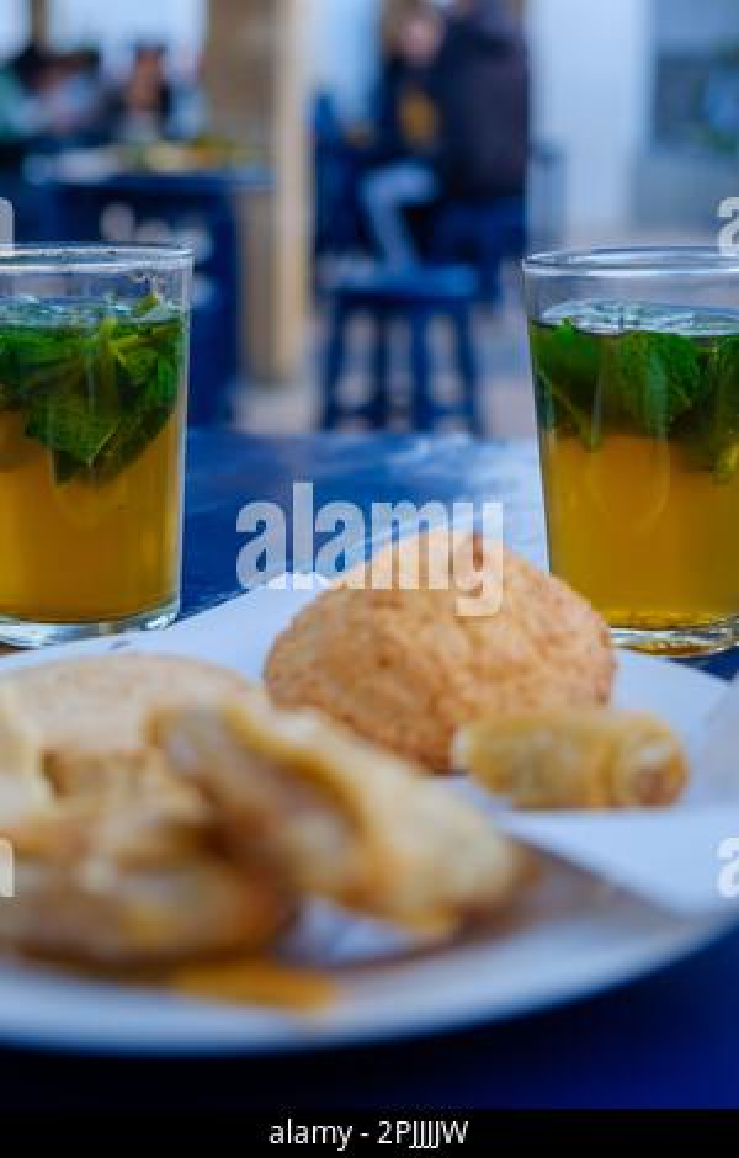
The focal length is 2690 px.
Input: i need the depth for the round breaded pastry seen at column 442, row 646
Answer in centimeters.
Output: 54.0 centimeters or so.
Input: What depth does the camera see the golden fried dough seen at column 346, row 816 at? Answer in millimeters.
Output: 501 millimeters or so.
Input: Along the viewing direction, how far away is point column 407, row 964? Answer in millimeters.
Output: Close to 505 millimeters.
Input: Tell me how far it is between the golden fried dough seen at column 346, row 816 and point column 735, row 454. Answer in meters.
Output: About 0.138 meters.
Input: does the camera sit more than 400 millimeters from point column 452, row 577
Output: yep
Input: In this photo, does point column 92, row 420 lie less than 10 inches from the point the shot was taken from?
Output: nope
